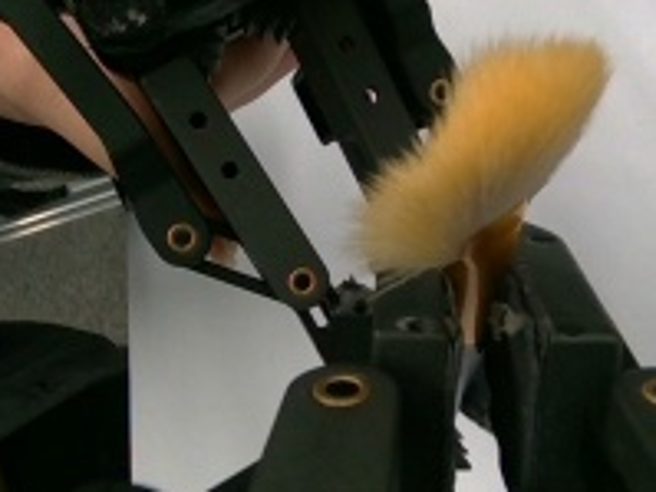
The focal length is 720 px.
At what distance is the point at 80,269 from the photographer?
123.3cm

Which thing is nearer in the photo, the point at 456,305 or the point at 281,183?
the point at 456,305

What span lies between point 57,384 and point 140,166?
362mm

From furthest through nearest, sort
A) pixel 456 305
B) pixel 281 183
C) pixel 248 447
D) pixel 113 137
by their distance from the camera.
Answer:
1. pixel 281 183
2. pixel 248 447
3. pixel 113 137
4. pixel 456 305

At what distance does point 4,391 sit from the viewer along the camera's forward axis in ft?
1.438

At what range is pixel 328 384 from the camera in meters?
0.072

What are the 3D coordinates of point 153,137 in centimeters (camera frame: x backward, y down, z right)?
(-12.9, -1.9, -3.0)

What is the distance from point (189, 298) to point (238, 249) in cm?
18.6

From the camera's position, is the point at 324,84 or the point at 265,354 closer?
the point at 324,84

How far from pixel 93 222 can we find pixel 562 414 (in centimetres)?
128.6

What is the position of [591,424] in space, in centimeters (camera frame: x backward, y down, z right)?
(-7.2, 1.8, 2.7)

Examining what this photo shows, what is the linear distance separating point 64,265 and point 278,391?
1.051m

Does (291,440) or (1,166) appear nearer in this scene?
(291,440)

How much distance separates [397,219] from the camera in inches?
3.37

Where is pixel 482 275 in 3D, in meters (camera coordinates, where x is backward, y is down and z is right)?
(-0.089, 0.004, 0.020)

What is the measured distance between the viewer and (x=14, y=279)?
49.79 inches

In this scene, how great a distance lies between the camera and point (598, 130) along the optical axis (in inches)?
12.15

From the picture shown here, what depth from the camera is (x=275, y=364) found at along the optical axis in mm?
291

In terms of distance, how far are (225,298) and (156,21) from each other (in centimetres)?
20.3

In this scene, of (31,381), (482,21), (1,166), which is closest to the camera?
(1,166)

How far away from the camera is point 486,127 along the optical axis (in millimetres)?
82

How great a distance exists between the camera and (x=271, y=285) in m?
0.133
